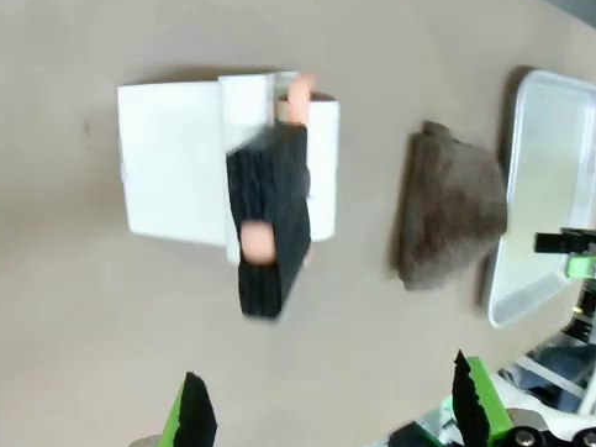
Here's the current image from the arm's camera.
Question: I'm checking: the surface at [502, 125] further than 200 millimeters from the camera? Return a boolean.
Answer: True

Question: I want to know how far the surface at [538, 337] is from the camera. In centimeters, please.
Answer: Approx. 76.9 centimeters

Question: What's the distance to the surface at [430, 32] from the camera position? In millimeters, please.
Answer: Approx. 400 millimeters

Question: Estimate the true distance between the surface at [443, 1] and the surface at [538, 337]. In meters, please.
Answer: Approx. 0.668 meters

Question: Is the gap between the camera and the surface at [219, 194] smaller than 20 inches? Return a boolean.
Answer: True

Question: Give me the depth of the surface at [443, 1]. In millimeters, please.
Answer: Approx. 397 millimeters

